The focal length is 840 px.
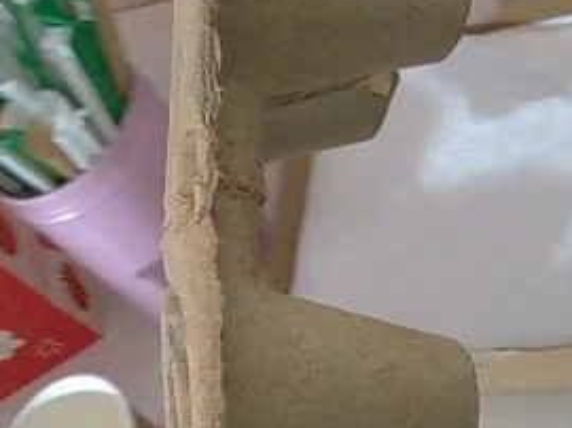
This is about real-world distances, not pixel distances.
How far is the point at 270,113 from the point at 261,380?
0.153ft

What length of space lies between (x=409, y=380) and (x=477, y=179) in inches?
13.98

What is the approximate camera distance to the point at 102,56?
407 millimetres

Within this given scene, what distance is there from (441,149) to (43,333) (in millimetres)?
281

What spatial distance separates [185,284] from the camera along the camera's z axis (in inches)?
4.15

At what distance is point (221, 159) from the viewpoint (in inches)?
4.55

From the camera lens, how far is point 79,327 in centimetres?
55.3

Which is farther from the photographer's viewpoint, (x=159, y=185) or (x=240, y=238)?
(x=159, y=185)

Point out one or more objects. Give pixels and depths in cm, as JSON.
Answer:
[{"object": "brown moulded-pulp cup carrier", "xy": [327, 395], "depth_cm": 11.1}]

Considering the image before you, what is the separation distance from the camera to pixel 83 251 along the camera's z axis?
1.537 feet

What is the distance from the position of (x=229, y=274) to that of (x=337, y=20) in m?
0.043

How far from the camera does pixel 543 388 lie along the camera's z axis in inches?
16.08

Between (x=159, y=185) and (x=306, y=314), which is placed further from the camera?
(x=159, y=185)

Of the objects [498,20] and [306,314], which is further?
[498,20]

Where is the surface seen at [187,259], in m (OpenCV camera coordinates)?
(-0.013, 0.006, 0.106)

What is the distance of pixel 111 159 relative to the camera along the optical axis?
1.390ft

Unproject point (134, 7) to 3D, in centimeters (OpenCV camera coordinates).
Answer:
(-13.8, -18.4, 77.2)

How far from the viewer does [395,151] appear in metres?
0.493
